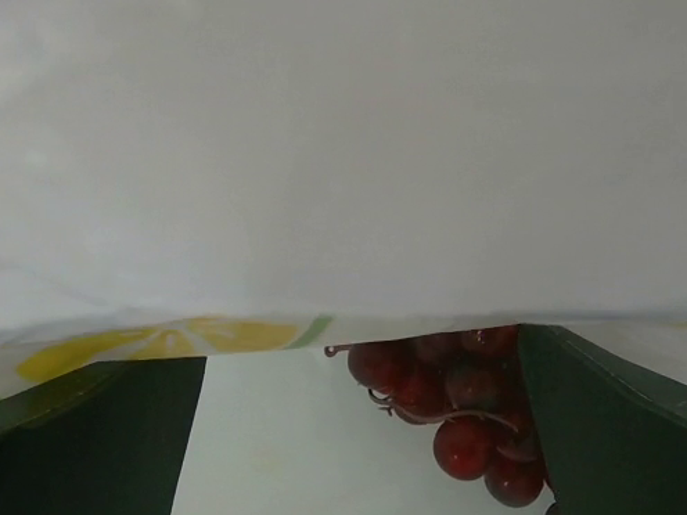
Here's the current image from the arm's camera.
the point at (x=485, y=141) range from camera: 174 millimeters
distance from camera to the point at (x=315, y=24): 181 millimeters
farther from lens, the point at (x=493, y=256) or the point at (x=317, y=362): The point at (x=317, y=362)
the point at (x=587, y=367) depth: 103 millimeters
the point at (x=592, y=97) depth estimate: 175 millimeters
